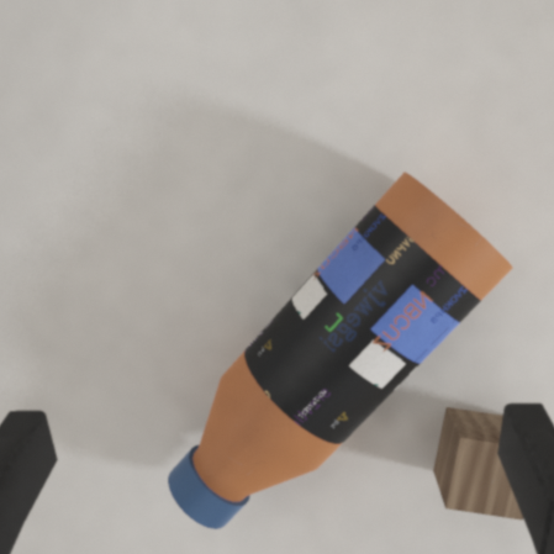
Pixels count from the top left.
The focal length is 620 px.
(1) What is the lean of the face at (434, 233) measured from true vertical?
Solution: ~73 deg
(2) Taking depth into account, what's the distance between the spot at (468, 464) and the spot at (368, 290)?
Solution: ~8.2 centimeters
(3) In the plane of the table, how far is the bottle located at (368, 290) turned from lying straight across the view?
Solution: ~49 deg
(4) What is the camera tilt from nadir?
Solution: ~12 deg
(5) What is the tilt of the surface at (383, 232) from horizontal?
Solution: ~49 deg
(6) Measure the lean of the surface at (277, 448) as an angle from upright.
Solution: ~83 deg
